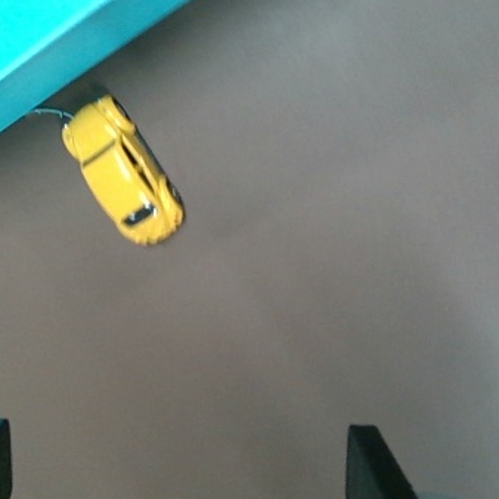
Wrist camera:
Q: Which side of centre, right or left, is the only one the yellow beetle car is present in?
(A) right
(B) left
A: B
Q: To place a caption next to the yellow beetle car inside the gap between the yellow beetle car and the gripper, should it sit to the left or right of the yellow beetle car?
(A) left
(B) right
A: B
